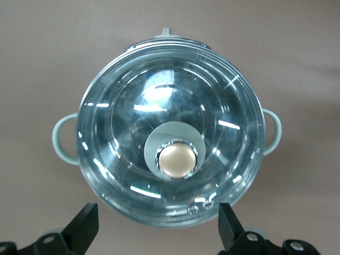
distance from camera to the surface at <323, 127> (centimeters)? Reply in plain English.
The surface at <323, 127> appears at a camera distance of 42.0 cm.
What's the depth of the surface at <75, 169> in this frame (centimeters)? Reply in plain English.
The surface at <75, 169> sits 40.7 cm from the camera.
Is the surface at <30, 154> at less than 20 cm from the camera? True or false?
False.
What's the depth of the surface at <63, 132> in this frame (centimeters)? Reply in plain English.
The range from the camera to the surface at <63, 132> is 38.7 cm.
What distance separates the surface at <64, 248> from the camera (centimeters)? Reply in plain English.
The surface at <64, 248> sits 9.6 cm from the camera.
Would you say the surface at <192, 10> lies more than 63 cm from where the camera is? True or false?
False.
